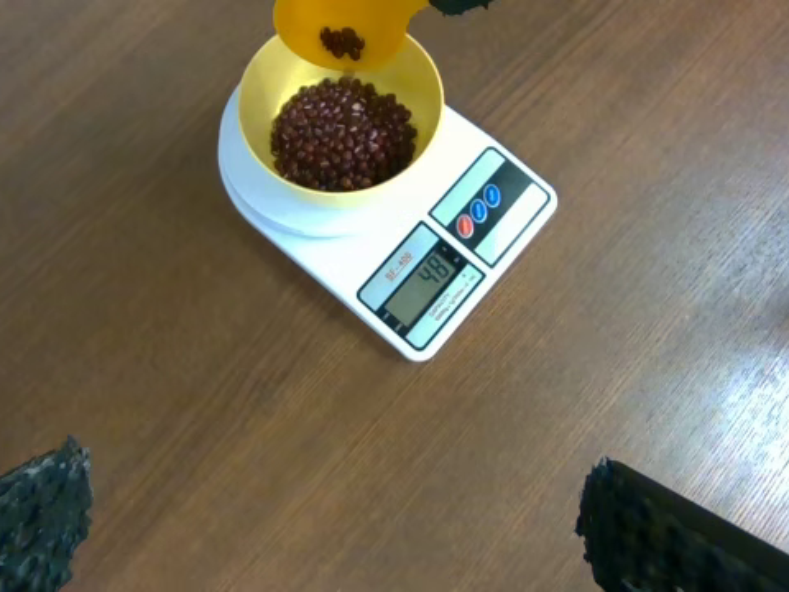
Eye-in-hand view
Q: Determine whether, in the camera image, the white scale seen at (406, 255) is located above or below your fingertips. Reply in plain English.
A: In the camera image, the white scale seen at (406, 255) is above the fingertips.
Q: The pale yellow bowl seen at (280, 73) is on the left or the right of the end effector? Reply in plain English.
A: Should be left.
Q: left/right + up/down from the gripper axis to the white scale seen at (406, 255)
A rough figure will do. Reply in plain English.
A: Shift 4 cm right and 6 cm down.
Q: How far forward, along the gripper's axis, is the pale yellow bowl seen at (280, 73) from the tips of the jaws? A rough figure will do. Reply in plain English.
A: 29 cm more.
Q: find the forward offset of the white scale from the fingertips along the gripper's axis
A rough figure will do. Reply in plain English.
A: 25 cm from the fingertips.
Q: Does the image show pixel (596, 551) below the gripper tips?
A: Yes.
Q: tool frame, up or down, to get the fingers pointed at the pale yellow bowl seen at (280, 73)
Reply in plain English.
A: It's up in the gripper's frame.
